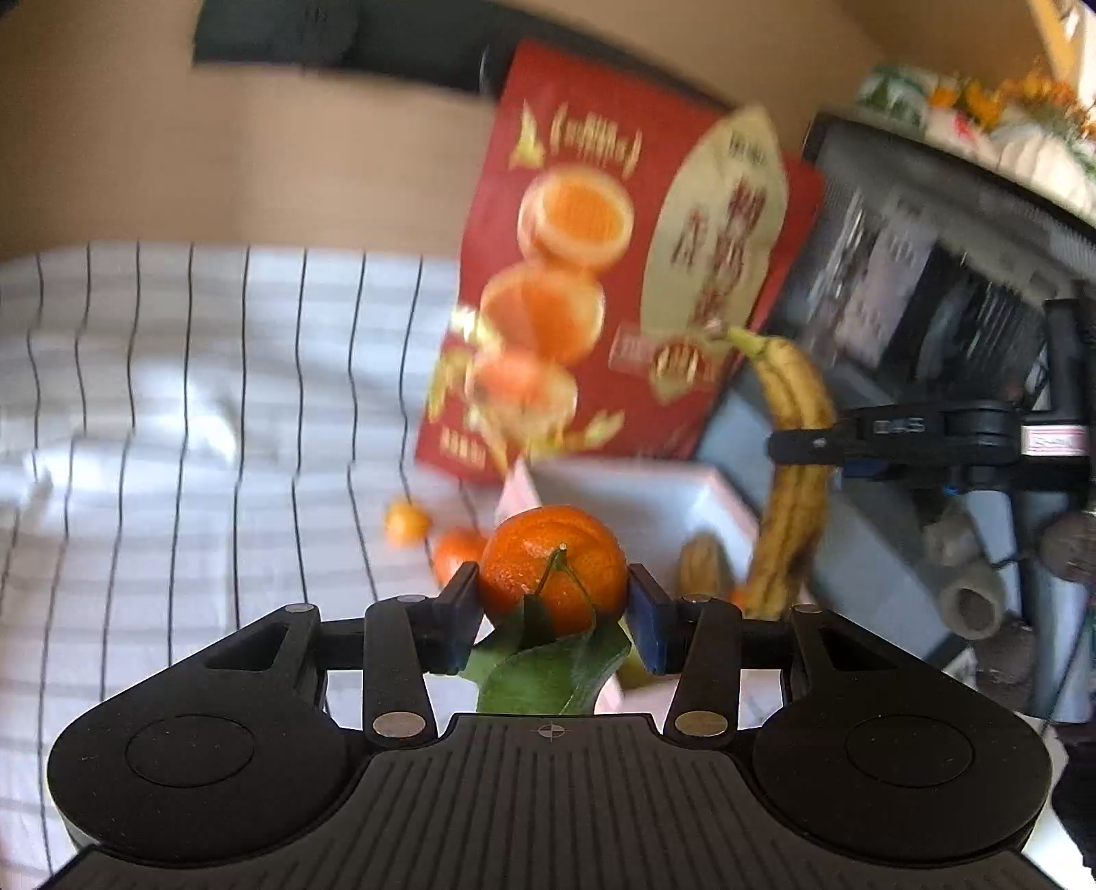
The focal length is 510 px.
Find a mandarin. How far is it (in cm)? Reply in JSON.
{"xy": [519, 551], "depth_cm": 13.1}
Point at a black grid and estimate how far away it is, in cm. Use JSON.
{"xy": [211, 415], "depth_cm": 30.8}
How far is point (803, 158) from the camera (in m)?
0.364
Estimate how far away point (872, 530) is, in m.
0.347
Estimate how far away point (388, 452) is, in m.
0.415
